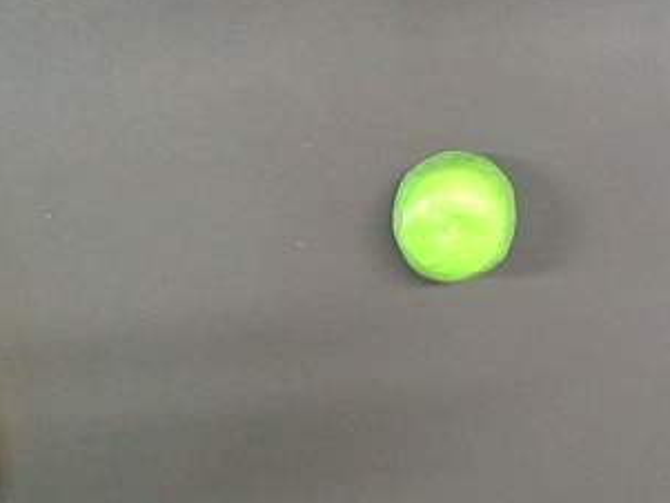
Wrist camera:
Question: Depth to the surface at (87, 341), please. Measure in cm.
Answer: 60.3 cm

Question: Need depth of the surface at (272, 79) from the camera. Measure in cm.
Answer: 54.9 cm

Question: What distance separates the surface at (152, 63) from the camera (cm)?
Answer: 56.0 cm

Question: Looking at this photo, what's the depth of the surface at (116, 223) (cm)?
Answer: 58.4 cm

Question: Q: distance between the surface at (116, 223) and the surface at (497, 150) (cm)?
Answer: 25.0 cm

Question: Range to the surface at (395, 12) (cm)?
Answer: 52.9 cm

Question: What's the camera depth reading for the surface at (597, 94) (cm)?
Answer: 51.7 cm

